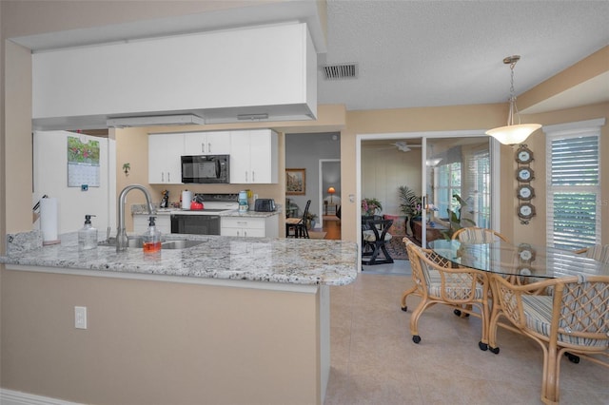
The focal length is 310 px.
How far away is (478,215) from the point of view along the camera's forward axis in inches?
177

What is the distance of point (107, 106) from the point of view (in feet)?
5.98

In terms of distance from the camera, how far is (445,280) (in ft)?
8.52

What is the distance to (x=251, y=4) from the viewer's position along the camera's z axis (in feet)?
4.94

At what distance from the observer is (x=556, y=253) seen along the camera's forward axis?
2.57m

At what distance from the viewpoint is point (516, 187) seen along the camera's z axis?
13.4ft

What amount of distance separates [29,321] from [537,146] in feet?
17.0

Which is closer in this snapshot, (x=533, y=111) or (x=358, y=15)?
(x=358, y=15)

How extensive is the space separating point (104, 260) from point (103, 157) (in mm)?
2073

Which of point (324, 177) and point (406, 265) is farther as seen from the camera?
point (324, 177)

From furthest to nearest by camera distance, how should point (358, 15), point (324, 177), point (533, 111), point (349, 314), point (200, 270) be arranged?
1. point (324, 177)
2. point (533, 111)
3. point (349, 314)
4. point (358, 15)
5. point (200, 270)

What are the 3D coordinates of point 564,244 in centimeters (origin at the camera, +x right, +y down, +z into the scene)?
(312, 51, 372)

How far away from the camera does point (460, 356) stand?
7.45ft

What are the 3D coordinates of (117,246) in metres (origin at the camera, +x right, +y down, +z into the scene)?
(-1.07, 0.25, 1.78)

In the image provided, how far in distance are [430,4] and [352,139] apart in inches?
103

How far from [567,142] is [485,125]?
92 cm

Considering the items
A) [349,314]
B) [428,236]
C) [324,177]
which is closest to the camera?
[349,314]

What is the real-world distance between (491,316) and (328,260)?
1621mm

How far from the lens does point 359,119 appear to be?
455 cm

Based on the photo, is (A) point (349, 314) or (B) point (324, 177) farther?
(B) point (324, 177)

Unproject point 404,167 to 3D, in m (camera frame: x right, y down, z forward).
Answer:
(1.65, -0.57, 5.10)

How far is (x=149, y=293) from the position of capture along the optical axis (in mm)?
1540

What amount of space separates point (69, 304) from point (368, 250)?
4.35 meters
